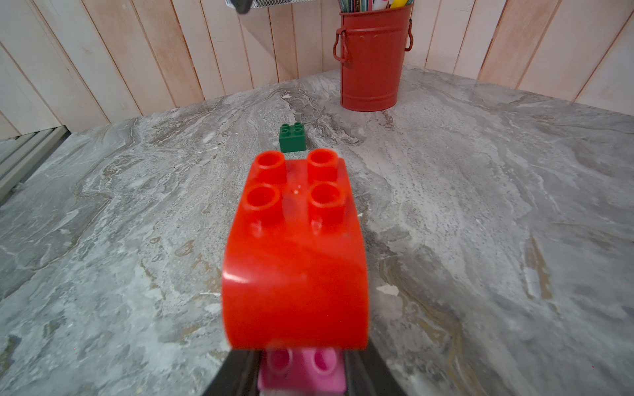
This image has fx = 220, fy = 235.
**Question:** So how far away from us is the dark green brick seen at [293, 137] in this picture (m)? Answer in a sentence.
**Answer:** The depth of the dark green brick seen at [293, 137] is 0.268 m.

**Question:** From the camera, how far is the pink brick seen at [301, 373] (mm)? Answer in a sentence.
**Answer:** The camera sees the pink brick seen at [301, 373] at a depth of 67 mm.

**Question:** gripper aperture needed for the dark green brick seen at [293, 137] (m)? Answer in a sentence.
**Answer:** To fit around the dark green brick seen at [293, 137], the fingers should spread 0.032 m.

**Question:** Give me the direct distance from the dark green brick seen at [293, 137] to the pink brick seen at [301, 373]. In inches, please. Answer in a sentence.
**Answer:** The straight-line distance between the dark green brick seen at [293, 137] and the pink brick seen at [301, 373] is 9.1 in.

